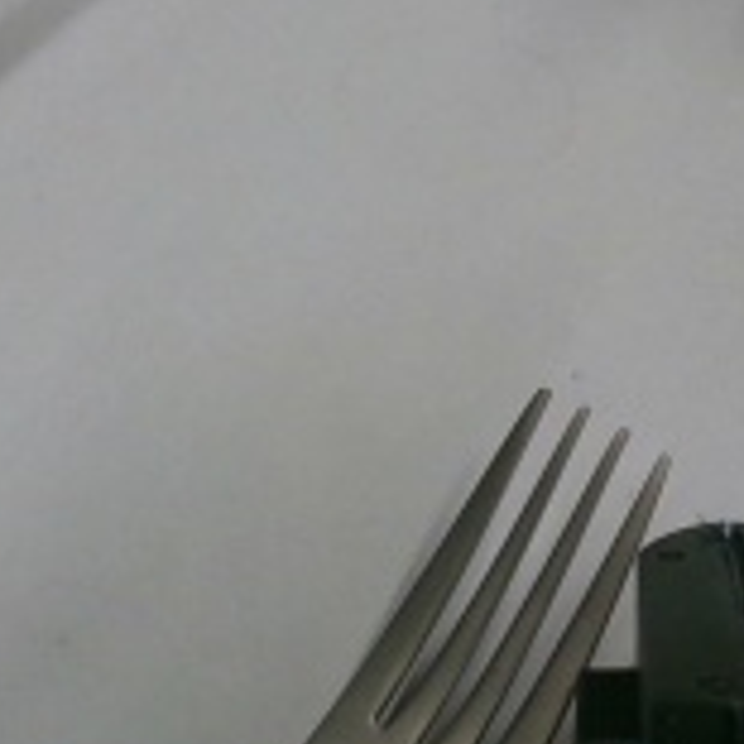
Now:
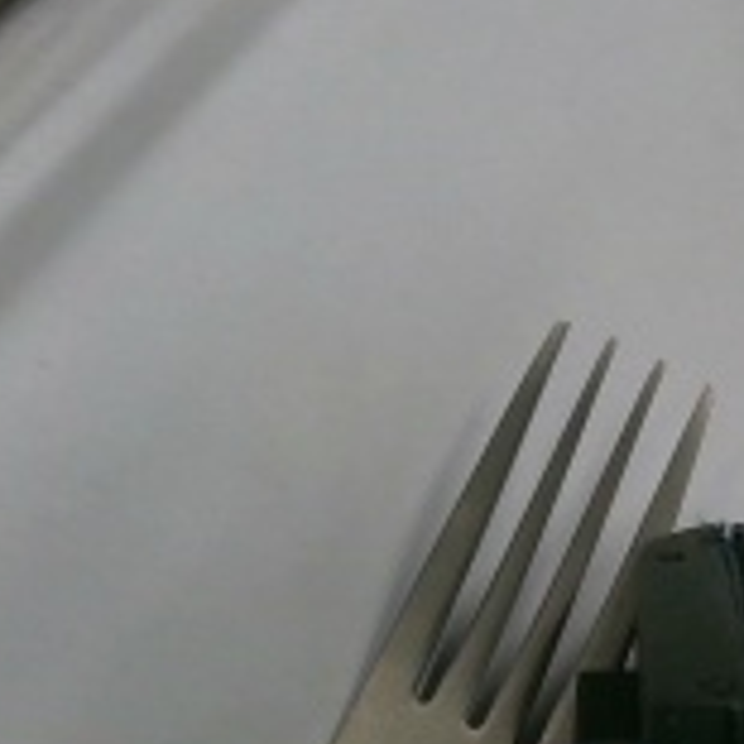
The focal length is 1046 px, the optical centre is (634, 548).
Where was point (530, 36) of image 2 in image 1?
[314, 33]
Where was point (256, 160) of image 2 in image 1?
[43, 138]
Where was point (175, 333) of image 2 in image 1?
out of view
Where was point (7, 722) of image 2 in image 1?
out of view
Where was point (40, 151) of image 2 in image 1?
out of view
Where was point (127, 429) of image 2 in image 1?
out of view
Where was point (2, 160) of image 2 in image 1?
out of view
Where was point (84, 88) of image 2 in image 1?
out of view
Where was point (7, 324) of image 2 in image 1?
out of view
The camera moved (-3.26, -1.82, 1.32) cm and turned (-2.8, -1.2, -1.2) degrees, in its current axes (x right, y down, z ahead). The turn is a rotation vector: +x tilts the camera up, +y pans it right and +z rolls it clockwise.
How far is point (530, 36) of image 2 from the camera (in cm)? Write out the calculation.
Match in image 1: (314, 33)
Lens distortion: small
Without the rotation = (314, 33) rotated by (2.8, 1.2, 1.2) degrees = (341, -35)
Parallax in x = 341 - 530 = -189 px
Pixels from centre = 341 - 634 = -293 px
Depth = (focal length * move right - pixels from centre * move ahead) / parallax = (1046 * (-3.26) - (-293) * 1.32) / (-189) = (-3409.96 - (-386.76)) / (-189) = -3023.2 / (-189) = 16.0 cm
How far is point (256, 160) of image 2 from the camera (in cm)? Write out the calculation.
Match in image 1: (43, 138)
Lens distortion: small
Without the rotation = (43, 138) rotated by (2.8, 1.2, 1.2) degrees = (69, 71)
Parallax in x = 69 - 256 = -187 px
Pixels from centre = 69 - 634 = -565 px
Depth = (focal length * move right - pixels from centre * move ahead) / parallax = (1046 * (-3.26) - (-565) * 1.32) / (-187) = (-3409.96 - (-745.8)) / (-187) = -2664.16 / (-187) = 14.2 cm
